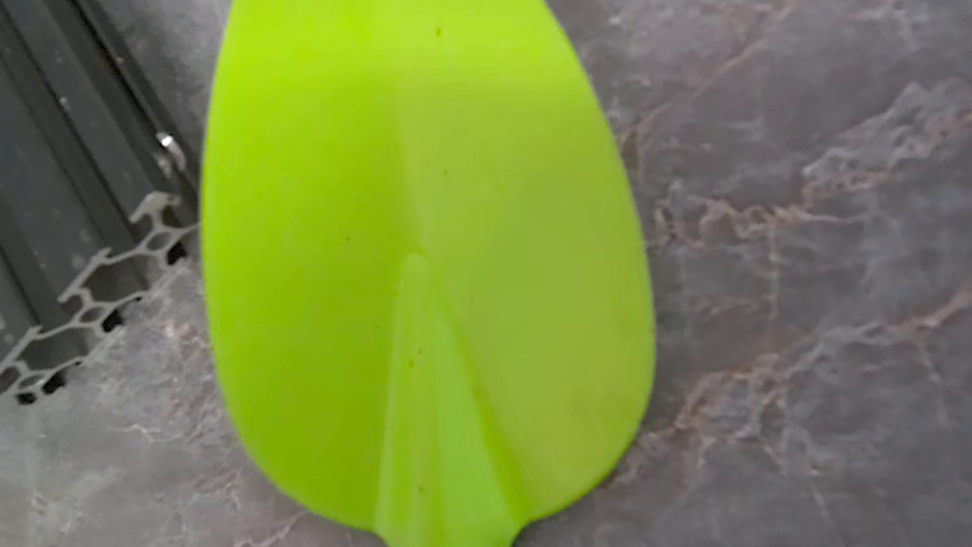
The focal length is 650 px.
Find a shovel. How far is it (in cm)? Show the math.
Location: (432, 309)
Endpoints: (225, 395), (653, 338)
Apparent size = sqrt((653 - 225)^2 + (395 - 338)^2) = 432 px
Physical size ≈ 6.8 cm
Depth = focal length * physical size / apparent size = 650 * 6.8 / 432 = 10.2 cm
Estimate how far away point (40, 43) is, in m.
0.113
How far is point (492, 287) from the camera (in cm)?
9.4
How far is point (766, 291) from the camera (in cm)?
9.2
